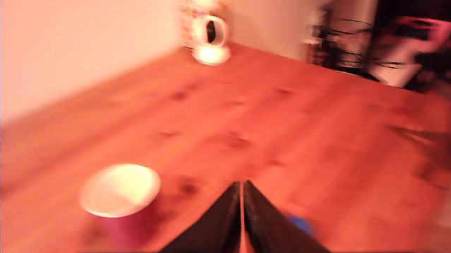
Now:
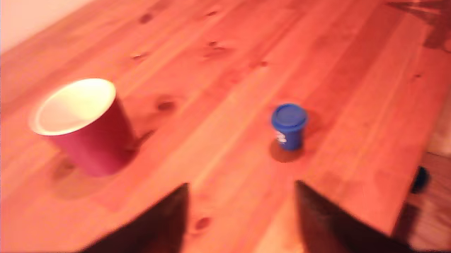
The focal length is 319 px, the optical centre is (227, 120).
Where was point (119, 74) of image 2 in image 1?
[151, 148]
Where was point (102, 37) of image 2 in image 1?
[141, 108]
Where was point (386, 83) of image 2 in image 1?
[380, 205]
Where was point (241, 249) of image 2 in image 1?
out of view
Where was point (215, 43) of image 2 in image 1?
[238, 134]
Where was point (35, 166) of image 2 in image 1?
[71, 227]
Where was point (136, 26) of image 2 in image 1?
[171, 102]
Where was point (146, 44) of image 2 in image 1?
[179, 123]
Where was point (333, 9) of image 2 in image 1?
[341, 121]
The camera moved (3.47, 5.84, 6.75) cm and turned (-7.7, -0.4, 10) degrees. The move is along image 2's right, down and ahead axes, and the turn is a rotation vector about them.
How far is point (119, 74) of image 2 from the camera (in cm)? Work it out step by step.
Same point in image 1: (151, 148)
Lens distortion: small
Corrected for the turn = (151, 148) rotated by (7.7, 0.4, -10) degrees = (156, 118)
Shift in y = 118 - 74 = 44 px
Pixels from centre = 118 - 120 = -2 px
Depth = (focal length · move down - pixels from centre · move ahead) / shift = (319 · 5.84 - (-2) · 6.75) / 44 = (1862.96 - (-13.5)) / 44 = 1876.46 / 44 = 42.6 cm
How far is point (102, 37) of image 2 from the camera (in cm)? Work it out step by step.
Same point in image 1: (141, 108)
Lens distortion: small
Corrected for the turn = (141, 108) rotated by (7.7, 0.4, -10) degrees = (138, 80)
Shift in y = 80 - 37 = 43 px
Pixels from centre = 80 - 120 = -40 px
Depth = (focal length · move down - pixels from centre · move ahead) / shift = (319 · 5.84 - (-40) · 6.75) / 43 = (1862.96 - (-270)) / 43 = 2132.96 / 43 = 49.6 cm
